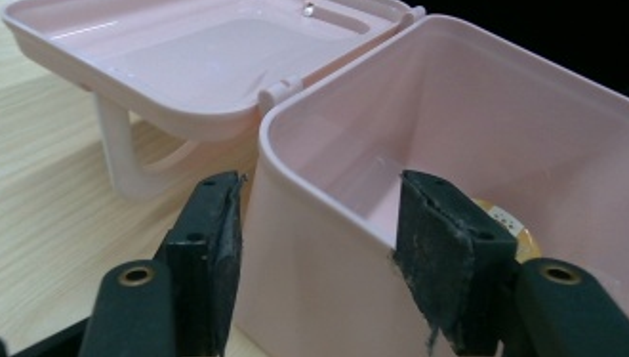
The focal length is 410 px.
- farther of the pink box at x=496, y=136 and the point at x=328, y=113: The pink box at x=496, y=136.
- the point at x=273, y=69 vs the point at x=412, y=310 nearer: The point at x=412, y=310.
- line length the point at x=328, y=113 to the pink box at x=496, y=136: 16 cm.
- which farther the point at x=14, y=144 vs the point at x=101, y=81: The point at x=14, y=144.
- measured depth of the point at x=256, y=239: 17 cm.
- viewer distance to the point at x=547, y=266: 7 cm.
- the point at x=14, y=144 ↔ the point at x=101, y=81 distance: 15 cm.
